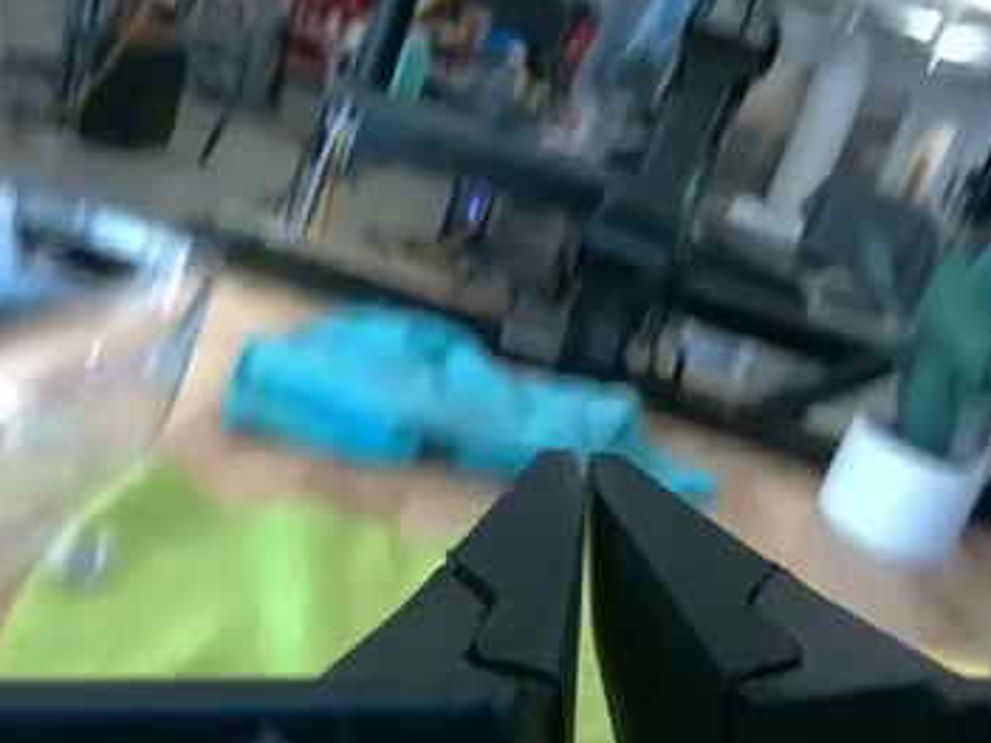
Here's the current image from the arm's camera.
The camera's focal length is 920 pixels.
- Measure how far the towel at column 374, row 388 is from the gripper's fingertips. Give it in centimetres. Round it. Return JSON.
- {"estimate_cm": 41}
